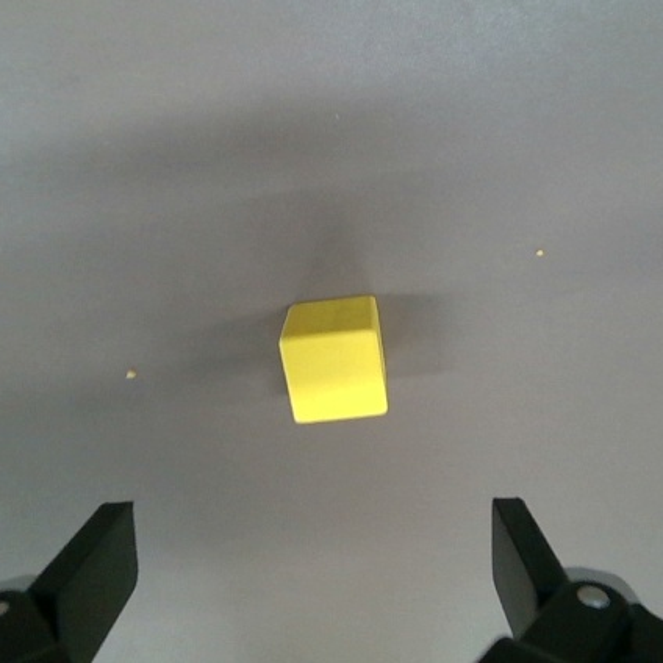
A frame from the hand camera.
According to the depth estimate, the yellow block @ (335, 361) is 30.5 centimetres from the camera.
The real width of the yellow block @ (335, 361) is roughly 5.2 centimetres.
